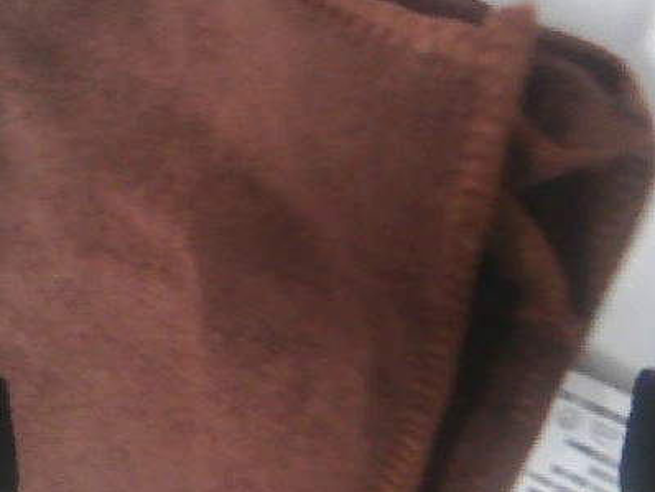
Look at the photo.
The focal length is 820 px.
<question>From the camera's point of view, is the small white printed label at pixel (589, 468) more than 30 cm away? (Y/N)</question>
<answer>N.</answer>
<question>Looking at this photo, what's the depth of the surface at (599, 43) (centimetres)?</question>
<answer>14 cm.</answer>
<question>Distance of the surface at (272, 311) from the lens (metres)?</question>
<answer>0.16 m.</answer>
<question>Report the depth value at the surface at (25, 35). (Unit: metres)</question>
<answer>0.17 m.</answer>
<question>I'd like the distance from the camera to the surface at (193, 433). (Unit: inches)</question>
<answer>7 in.</answer>
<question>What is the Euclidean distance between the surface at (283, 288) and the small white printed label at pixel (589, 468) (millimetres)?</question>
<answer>63 mm.</answer>
